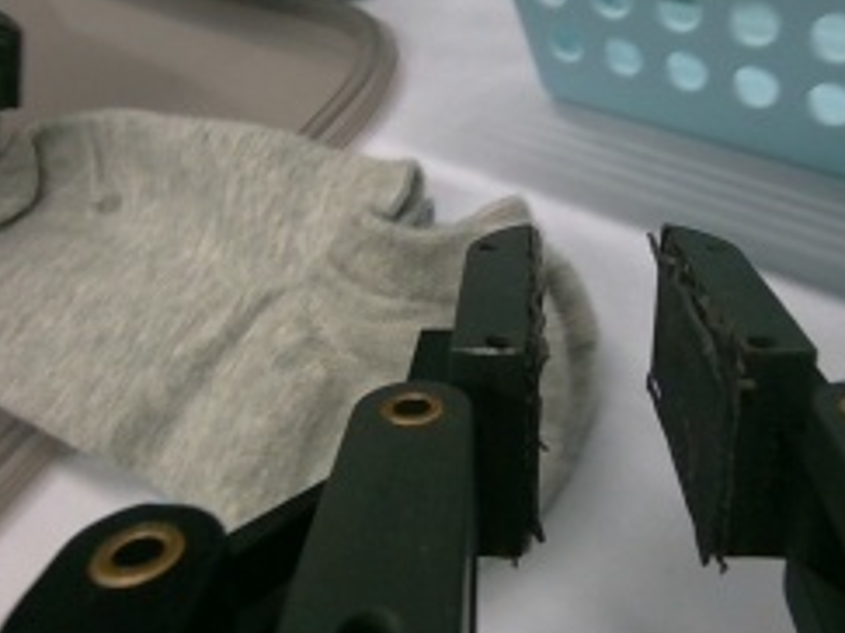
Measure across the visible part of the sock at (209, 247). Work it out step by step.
Actual span ≈ 7.9 cm
Edge pixels: (104, 458), (268, 131)
Span in pixels = √((268 − 104)² + (458 − 131)²) = 366 px
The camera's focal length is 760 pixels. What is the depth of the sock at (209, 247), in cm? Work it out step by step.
Depth = focal length × actual span / span in pixels = 760 × 7.9 / 366 = 16.4 cm
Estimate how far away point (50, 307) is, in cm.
16.9
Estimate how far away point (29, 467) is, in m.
0.158
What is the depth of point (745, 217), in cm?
15.7
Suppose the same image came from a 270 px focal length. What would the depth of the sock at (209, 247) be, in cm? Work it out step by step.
Depth = focal length × actual span / span in pixels = 270 × 7.9 / 366 = 5.8 cm
